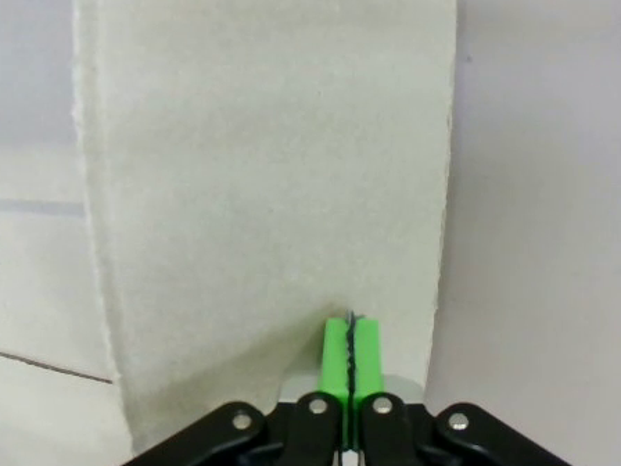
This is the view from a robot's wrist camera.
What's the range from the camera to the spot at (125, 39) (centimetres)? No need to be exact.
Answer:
10
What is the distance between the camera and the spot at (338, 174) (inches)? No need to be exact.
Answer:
5
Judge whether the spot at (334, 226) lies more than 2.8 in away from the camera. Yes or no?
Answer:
Yes
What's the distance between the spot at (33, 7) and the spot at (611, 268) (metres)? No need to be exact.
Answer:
0.28
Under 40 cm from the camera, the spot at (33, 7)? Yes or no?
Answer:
Yes
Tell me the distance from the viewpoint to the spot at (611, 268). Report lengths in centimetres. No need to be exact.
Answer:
19
